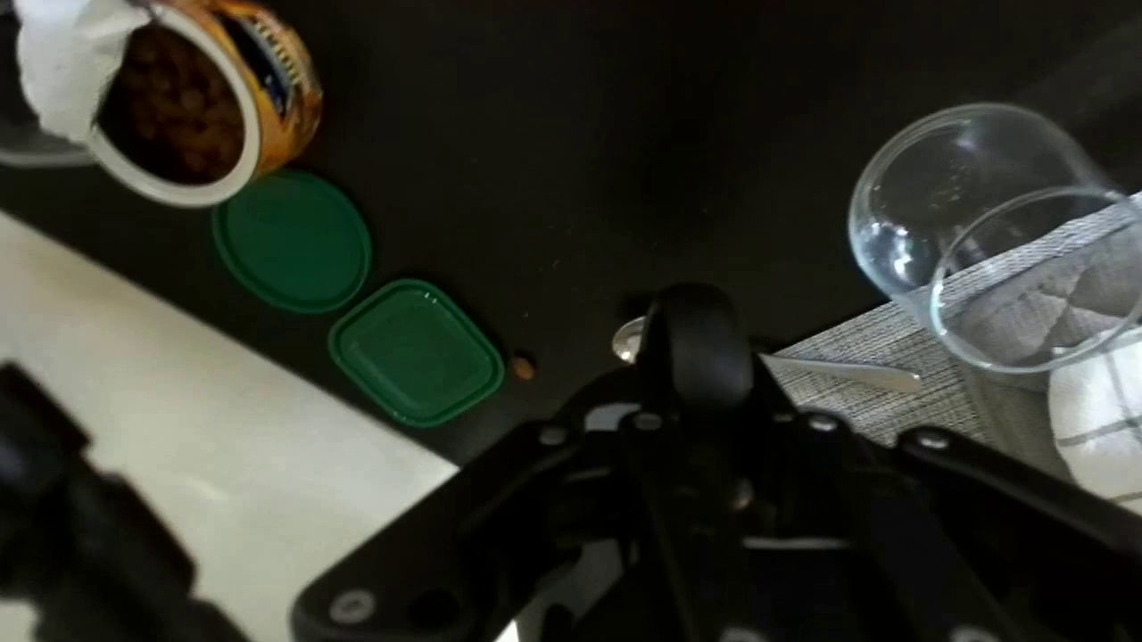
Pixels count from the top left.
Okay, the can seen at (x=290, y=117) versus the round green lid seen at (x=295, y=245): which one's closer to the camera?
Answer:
The can
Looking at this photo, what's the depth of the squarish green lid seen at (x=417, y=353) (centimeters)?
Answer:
Approx. 39.5 centimeters
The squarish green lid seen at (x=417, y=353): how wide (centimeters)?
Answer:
Approx. 9.3 centimeters
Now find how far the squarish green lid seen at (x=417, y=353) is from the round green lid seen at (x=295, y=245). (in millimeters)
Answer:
Approx. 91 millimeters
